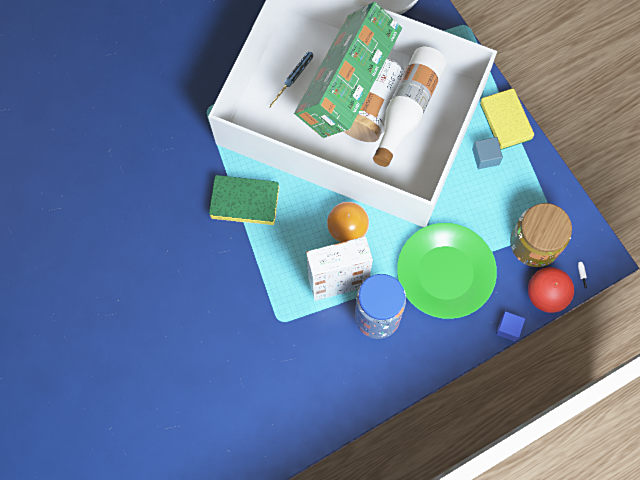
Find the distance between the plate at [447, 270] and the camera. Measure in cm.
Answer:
167 centimeters
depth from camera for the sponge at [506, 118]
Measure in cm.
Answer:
173 centimeters
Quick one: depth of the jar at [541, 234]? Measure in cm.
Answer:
159 centimeters
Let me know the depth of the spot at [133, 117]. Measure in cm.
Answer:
176 centimeters
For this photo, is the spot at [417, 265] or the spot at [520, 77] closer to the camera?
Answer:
the spot at [417, 265]
